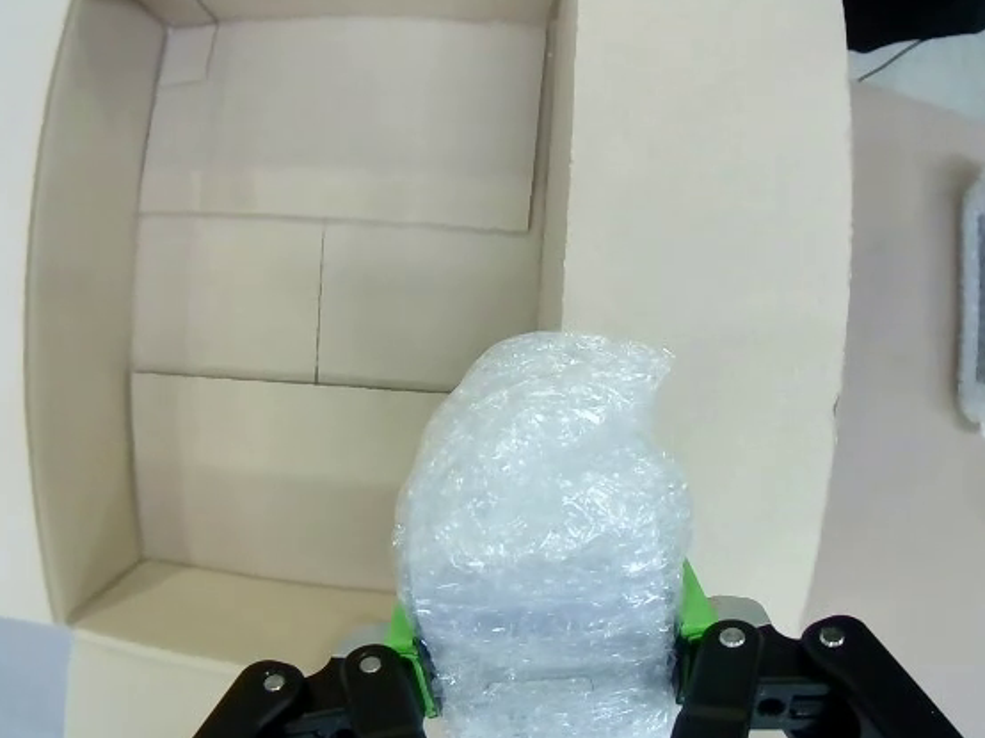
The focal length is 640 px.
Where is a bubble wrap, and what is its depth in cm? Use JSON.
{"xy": [541, 539], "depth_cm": 10.6}
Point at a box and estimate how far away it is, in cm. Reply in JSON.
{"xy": [292, 180], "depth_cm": 34.0}
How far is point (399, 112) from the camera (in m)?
0.34
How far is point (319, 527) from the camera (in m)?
0.36
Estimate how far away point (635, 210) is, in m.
0.24
